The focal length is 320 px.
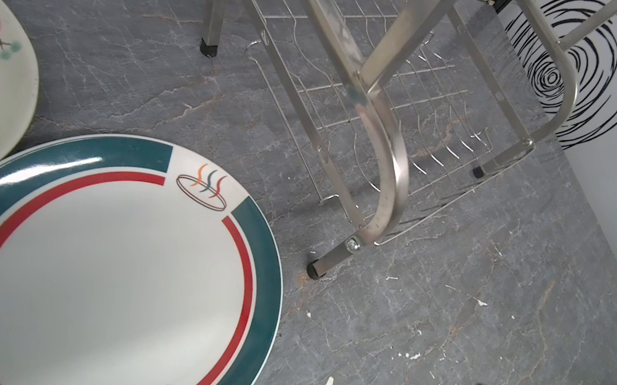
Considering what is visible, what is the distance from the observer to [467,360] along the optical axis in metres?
0.316

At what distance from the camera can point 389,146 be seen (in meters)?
0.165

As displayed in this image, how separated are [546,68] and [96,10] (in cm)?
81.3

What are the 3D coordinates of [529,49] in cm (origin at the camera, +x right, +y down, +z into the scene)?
(50.5, -30.0, 71.4)

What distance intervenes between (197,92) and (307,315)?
0.215m

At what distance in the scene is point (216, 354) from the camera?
218 mm

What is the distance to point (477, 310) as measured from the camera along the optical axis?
0.350 metres

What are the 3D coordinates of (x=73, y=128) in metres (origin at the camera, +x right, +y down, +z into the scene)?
(-0.173, -0.043, 0.251)

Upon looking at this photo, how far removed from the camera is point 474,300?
1.162 ft

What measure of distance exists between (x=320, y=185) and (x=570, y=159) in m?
0.644

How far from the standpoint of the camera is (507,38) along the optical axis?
68.8 cm

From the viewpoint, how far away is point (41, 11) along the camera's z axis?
27.6cm

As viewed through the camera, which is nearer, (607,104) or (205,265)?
(205,265)

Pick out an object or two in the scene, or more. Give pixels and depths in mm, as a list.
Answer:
- flat teal-rimmed plate (99,286): 216 mm

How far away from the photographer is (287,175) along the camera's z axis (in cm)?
31.2

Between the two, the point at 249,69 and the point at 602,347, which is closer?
the point at 249,69

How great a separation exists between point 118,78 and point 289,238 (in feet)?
0.620

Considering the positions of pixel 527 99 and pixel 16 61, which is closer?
pixel 16 61
